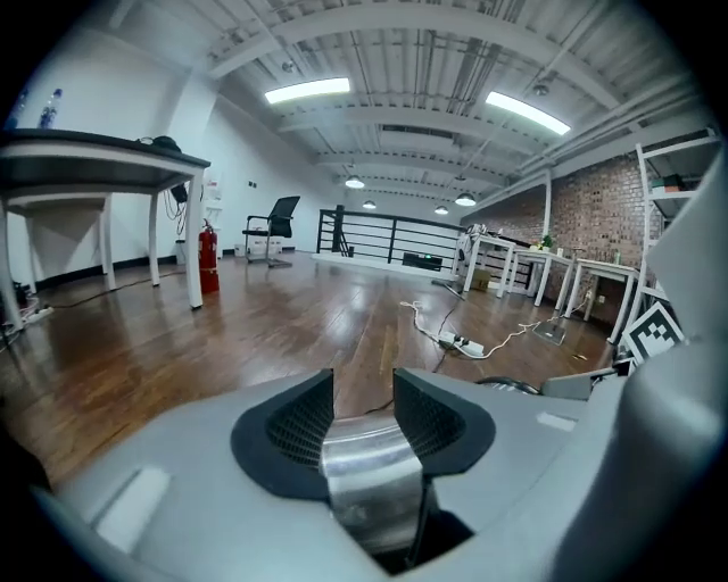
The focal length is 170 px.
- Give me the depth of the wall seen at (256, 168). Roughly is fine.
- 2.54 m
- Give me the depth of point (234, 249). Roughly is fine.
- 2.38 m
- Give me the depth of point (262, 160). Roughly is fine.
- 2.59 m
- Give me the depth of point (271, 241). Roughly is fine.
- 3.22 m
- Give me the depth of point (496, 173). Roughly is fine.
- 3.36 m
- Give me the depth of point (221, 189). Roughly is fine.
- 1.79 m
